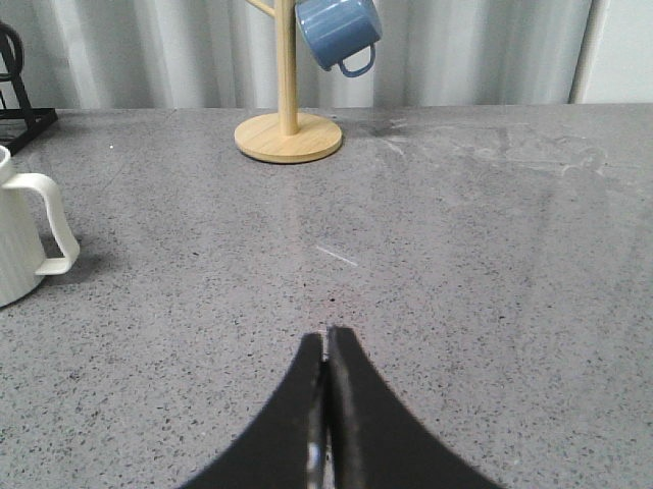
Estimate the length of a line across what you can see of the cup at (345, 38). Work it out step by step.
Actual size ≈ 7.8 cm
Endpoints: (304, 38), (380, 38)
Apparent size = 380 - 304 = 76 px
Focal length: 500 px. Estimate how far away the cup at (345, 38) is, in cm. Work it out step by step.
Distance from the camera = focal length * actual size / apparent size = 500 * 7.8 / 76 = 51.3 cm
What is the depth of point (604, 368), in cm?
30.0
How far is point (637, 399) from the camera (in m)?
0.281
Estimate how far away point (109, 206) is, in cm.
47.6
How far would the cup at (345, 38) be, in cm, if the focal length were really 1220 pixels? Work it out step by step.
Distance from the camera = focal length * actual size / apparent size = 1220 * 7.8 / 76 = 125.2 cm
